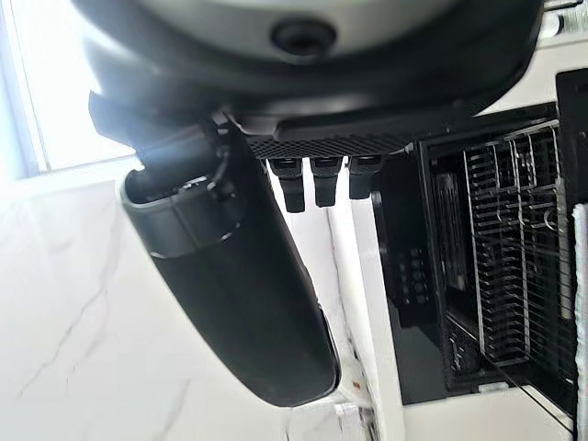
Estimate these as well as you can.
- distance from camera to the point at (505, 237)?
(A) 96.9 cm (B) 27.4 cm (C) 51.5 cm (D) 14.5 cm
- C
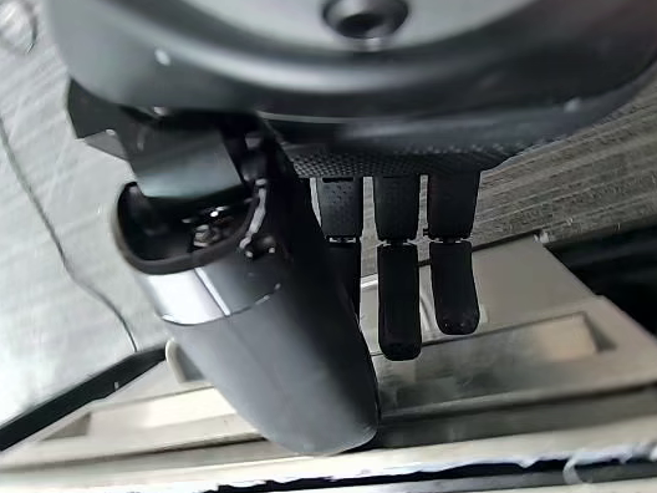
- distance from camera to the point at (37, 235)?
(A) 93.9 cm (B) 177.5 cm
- A
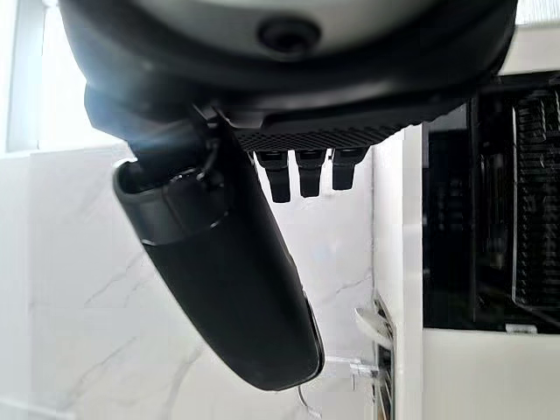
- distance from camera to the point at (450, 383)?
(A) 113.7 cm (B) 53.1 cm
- B
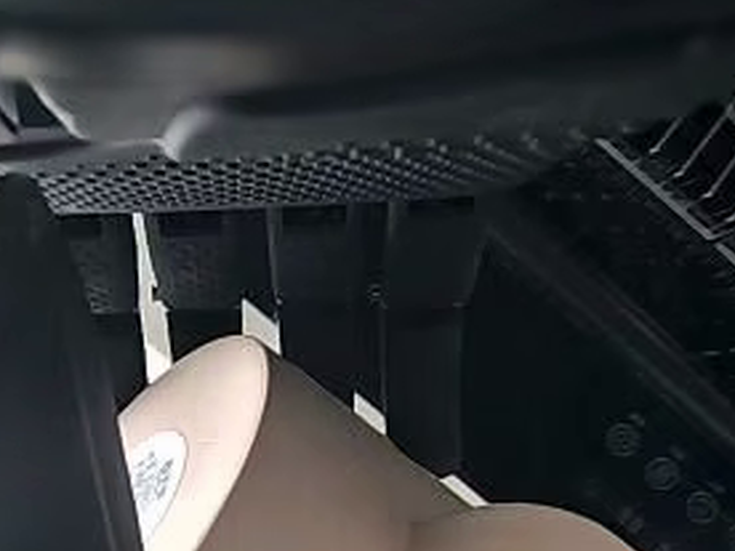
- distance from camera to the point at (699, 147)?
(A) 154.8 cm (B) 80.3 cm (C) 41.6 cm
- C
